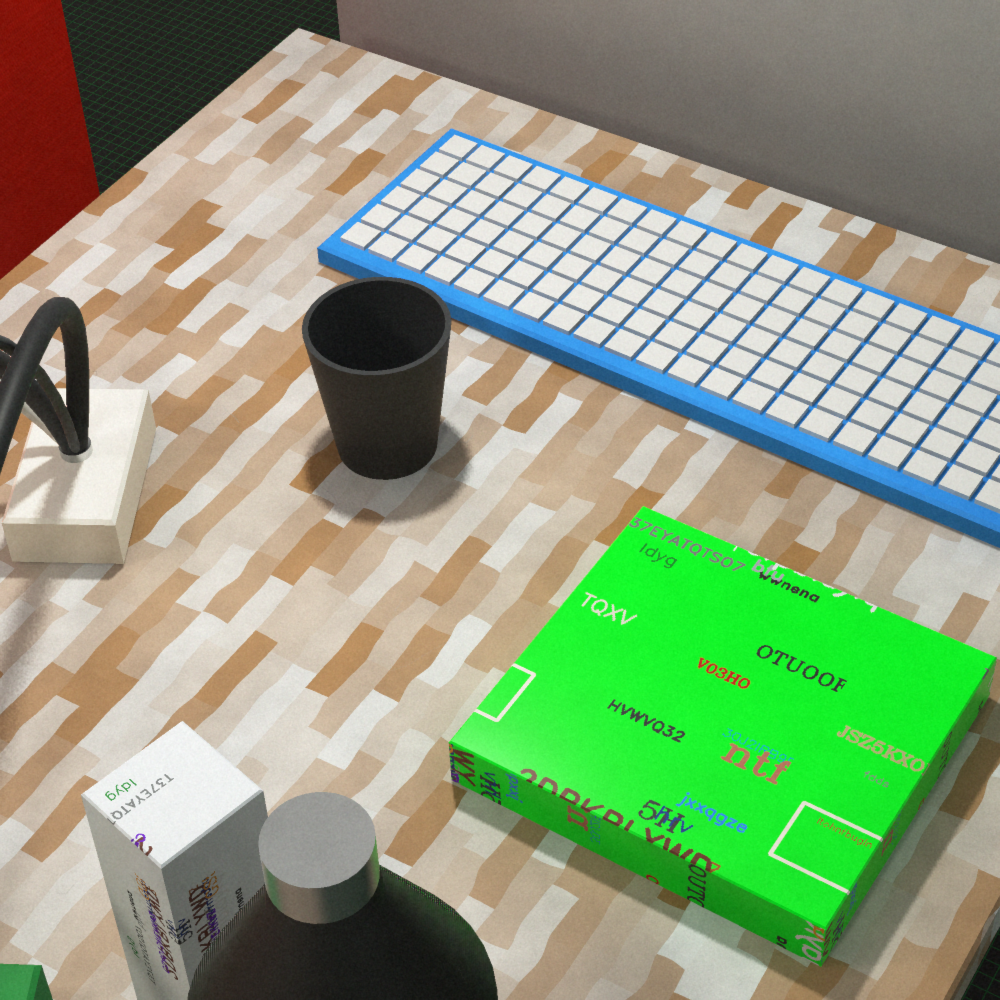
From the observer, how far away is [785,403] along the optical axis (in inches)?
43.07

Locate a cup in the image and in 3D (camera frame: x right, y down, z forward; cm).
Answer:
[383,403], at (-5.6, -4.6, 104.0)

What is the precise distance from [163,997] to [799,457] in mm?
454

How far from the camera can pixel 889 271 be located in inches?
46.86

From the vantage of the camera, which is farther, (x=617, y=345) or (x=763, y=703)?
(x=617, y=345)

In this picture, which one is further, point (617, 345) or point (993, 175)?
point (993, 175)

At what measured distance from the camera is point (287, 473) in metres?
1.093

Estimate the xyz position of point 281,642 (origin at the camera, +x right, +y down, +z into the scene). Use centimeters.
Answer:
(-10.2, 6.6, 101.5)

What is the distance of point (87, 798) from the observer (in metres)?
0.712

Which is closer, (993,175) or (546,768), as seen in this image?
(546,768)

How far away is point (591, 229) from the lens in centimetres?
119.6

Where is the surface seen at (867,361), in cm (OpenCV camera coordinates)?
(18.8, -7.1, 111.4)

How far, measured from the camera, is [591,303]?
115.3 centimetres

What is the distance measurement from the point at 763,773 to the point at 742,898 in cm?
5.9

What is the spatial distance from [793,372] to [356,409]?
9.04 inches

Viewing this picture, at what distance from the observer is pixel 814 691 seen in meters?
0.949

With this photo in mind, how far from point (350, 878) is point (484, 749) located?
38.5cm

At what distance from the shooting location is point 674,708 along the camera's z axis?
3.098ft
